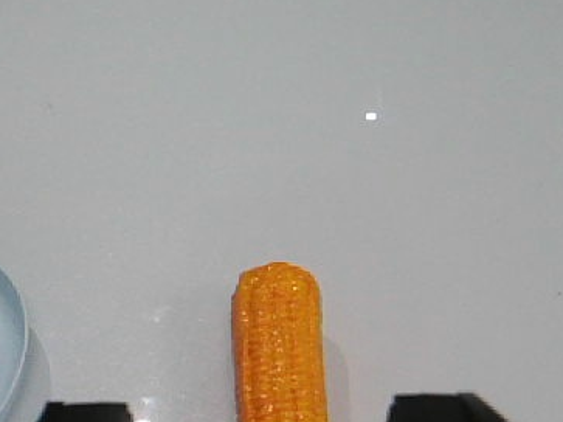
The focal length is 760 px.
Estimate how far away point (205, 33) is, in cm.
63.7
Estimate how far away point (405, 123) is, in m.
0.530
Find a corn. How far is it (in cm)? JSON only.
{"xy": [276, 297], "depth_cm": 37.2}
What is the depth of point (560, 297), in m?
0.414
